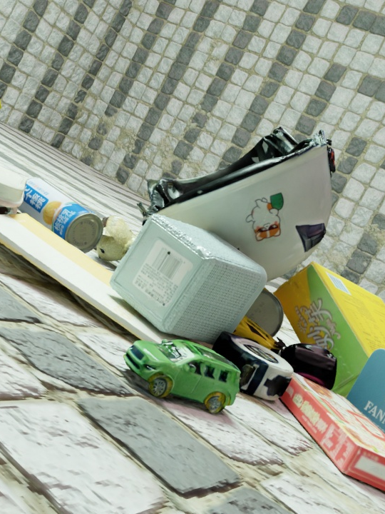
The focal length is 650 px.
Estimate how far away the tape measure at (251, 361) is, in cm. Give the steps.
Edge pixels: (212, 347), (287, 385)
Actual size ≈ 7.6 cm
Size in pixels = sqrt((287 - 212)^2 + (385 - 347)^2) = 84 px
Distance = focal length * actual size / size in pixels = 650 * 7.6 / 84 = 58.8 cm
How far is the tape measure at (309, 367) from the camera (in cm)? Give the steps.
Edge pixels: (281, 350), (335, 377)
Actual size ≈ 6.1 cm
Size in pixels = sqrt((335 - 281)^2 + (377 - 350)^2) = 60 px
Distance = focal length * actual size / size in pixels = 650 * 6.1 / 60 = 66.1 cm
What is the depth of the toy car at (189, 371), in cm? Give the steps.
Edge pixels: (124, 355), (239, 388)
Actual size ≈ 8.3 cm
Size in pixels = sqrt((239 - 124)^2 + (388 - 355)^2) = 120 px
Distance = focal length * actual size / size in pixels = 650 * 8.3 / 120 = 45.0 cm
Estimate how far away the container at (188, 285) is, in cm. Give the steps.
Edge pixels: (131, 244), (244, 316)
Actual size ≈ 12.2 cm
Size in pixels = sqrt((244 - 131)^2 + (316 - 244)^2) = 134 px
Distance = focal length * actual size / size in pixels = 650 * 12.2 / 134 = 59.2 cm
